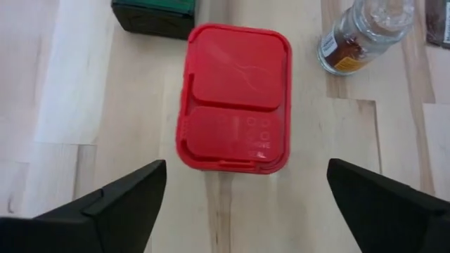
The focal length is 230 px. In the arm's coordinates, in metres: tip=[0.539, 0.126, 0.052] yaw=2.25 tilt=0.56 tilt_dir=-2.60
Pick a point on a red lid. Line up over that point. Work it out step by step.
Red lid: at (235, 115)
Where the gripper would land: (248, 168)
Error right in the image ≈ -0.008 m
Error up in the image ≈ 0.020 m
Image right, in the arm's axes = (cos(yaw), sin(yaw)) = (cos(2.25), sin(2.25)) = (-0.628, 0.778)
Image up, in the arm's axes = (-sin(yaw), cos(yaw)) = (-0.778, -0.628)
Move = error right × image right + error up × image up = -0.008 × (-0.628, 0.778) + 0.020 × (-0.778, -0.628) = (-0.011, -0.019) m
Goal = tip + move = (0.539, 0.126) + (-0.011, -0.019) = (0.528, 0.107) m
Distance to move = √((-0.011)² + (-0.019)²) = 0.022 m
Lined up before moving (within 0.02 m)? 0.022 ≥ 0.02, so no
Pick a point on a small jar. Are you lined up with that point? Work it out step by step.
Small jar: at (374, 24)
Where the gripper would land: (248, 168)
Error right in the image ≈ 0.083 m
Error up in the image ≈ 0.088 m
Image right, in the arm's axes = (cos(yaw), sin(yaw)) = (cos(2.25), sin(2.25)) = (-0.628, 0.778)
Image up, in the arm's axes = (-sin(yaw), cos(yaw)) = (-0.778, -0.628)
Move = error right × image right + error up × image up = 0.083 × (-0.628, 0.778) + 0.088 × (-0.778, -0.628) = (-0.121, 0.009) m
Goal = tip + move = (0.539, 0.126) + (-0.121, 0.009) = (0.418, 0.135) m
Distance to move = √((-0.121)² + 0.009²) = 0.121 m
Lined up (within 0.02 m)? 0.121 ≥ 0.02, so no
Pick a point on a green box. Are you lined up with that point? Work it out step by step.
Green box: at (163, 17)
Where the gripper would land: (248, 168)
Error right in the image ≈ -0.052 m
Error up in the image ≈ 0.106 m
Image right, in the arm's axes = (cos(yaw), sin(yaw)) = (cos(2.25), sin(2.25)) = (-0.628, 0.778)
Image up, in the arm's axes = (-sin(yaw), cos(yaw)) = (-0.778, -0.628)
Move = error right × image right + error up × image up = -0.052 × (-0.628, 0.778) + 0.106 × (-0.778, -0.628) = (-0.050, -0.107) m
Goal = tip + move = (0.539, 0.126) + (-0.050, -0.107) = (0.489, 0.019) m
Distance to move = √((-0.050)² + (-0.107)²) = 0.118 m
Lined up (within 0.02 m)? 0.118 ≥ 0.02, so no
